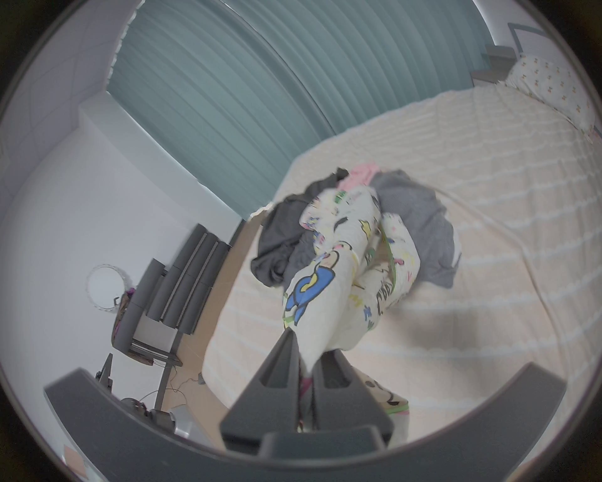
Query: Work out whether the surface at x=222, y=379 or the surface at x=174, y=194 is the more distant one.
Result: the surface at x=174, y=194
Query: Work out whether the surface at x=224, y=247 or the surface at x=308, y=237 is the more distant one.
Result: the surface at x=224, y=247
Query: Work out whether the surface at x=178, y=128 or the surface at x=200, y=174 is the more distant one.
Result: the surface at x=200, y=174
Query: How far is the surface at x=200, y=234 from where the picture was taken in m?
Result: 1.79 m
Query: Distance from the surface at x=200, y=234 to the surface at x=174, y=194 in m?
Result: 0.58 m
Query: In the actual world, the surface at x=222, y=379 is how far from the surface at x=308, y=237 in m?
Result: 0.50 m
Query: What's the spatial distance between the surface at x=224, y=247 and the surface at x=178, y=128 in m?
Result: 1.54 m
